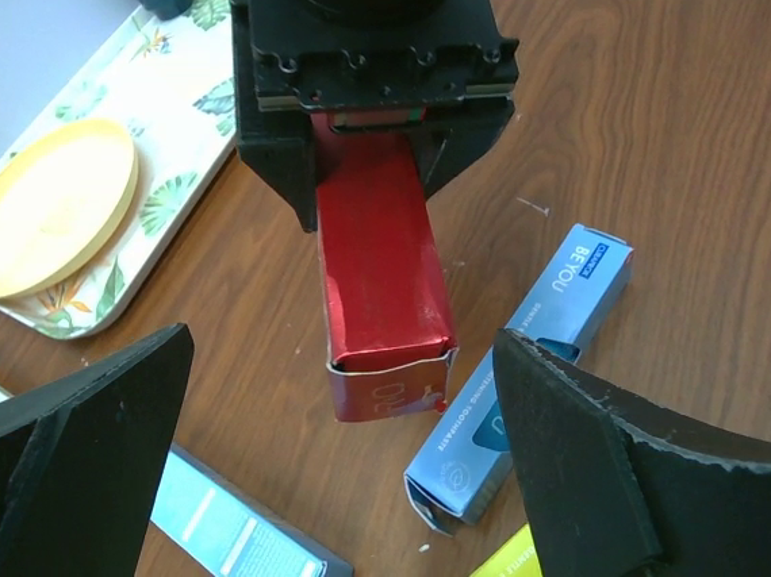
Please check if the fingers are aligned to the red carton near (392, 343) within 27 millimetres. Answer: Yes
